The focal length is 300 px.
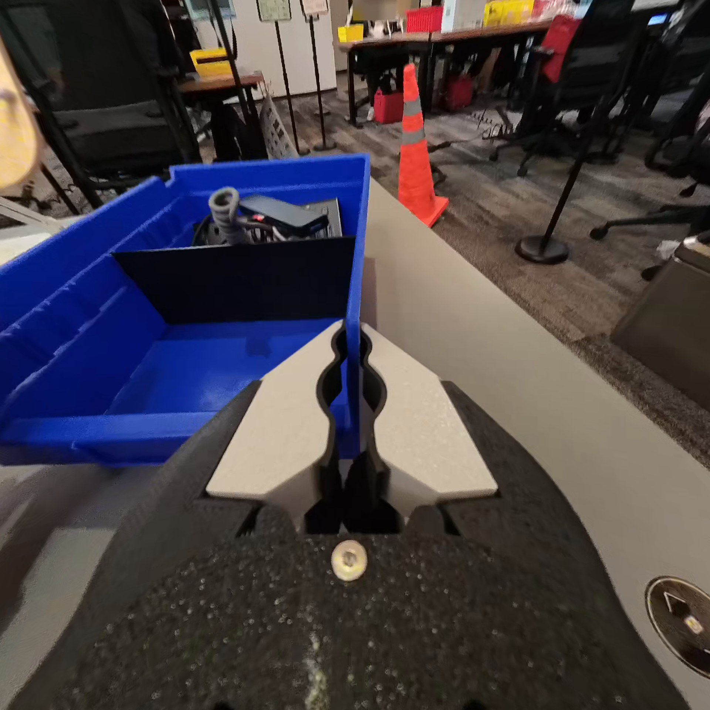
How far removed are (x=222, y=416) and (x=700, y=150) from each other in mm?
1871

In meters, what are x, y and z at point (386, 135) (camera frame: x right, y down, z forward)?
(0.353, -2.429, 3.292)

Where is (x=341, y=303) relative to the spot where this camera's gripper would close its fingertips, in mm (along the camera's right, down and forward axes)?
(-11, -29, 105)

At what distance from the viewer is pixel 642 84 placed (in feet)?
6.60

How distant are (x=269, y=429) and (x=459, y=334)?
0.22m

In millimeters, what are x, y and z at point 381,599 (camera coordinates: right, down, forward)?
(4, 37, 45)

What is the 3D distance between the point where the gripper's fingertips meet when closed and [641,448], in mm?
200

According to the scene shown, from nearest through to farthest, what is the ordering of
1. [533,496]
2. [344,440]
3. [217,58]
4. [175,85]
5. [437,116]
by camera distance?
1. [533,496]
2. [344,440]
3. [175,85]
4. [217,58]
5. [437,116]

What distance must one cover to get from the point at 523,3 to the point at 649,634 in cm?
320.4

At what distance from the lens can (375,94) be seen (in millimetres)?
3541

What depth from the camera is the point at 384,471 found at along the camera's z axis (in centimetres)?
7.0

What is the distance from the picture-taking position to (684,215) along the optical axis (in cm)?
137.8

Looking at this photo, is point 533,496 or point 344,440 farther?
point 344,440

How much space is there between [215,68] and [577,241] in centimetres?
228.0

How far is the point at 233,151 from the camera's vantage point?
1.84 metres

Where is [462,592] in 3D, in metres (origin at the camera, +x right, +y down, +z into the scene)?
(0.016, 0.037, 0.046)

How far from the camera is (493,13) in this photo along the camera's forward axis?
6.486 ft

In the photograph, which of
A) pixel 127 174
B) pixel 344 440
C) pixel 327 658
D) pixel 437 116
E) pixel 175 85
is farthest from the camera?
pixel 437 116

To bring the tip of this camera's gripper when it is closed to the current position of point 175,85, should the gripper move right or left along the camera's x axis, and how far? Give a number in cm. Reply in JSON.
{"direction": "left", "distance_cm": 82.1}

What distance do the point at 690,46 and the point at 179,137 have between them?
130.03 inches

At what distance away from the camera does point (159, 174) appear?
1.48m

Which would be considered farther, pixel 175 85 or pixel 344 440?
pixel 175 85

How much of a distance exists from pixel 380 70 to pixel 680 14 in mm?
2647

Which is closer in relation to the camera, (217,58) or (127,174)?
(127,174)

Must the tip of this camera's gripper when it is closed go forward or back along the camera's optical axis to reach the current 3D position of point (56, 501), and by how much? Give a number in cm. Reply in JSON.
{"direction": "forward", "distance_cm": 3.7}

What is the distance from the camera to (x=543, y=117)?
247.3 cm

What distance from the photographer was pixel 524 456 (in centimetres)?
7.1
